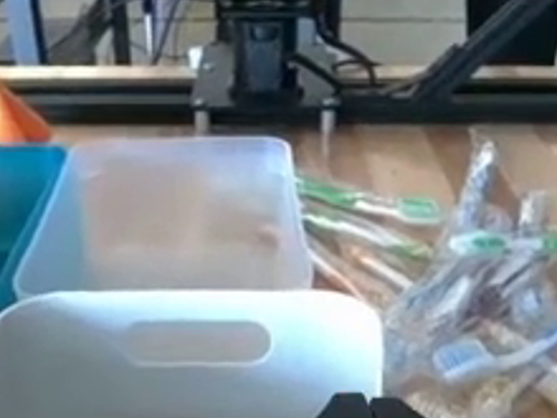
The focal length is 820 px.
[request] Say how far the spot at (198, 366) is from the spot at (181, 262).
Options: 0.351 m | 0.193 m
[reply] 0.193 m
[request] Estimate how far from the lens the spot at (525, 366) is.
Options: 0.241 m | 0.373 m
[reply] 0.373 m
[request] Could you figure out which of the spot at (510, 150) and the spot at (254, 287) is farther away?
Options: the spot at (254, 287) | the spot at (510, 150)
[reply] the spot at (510, 150)
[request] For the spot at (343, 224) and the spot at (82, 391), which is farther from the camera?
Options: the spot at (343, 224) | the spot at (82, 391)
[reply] the spot at (343, 224)
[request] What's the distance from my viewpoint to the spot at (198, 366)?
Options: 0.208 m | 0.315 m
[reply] 0.315 m
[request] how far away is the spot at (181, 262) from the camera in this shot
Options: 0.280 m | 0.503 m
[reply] 0.503 m
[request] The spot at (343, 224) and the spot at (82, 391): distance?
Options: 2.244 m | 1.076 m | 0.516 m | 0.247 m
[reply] 0.247 m
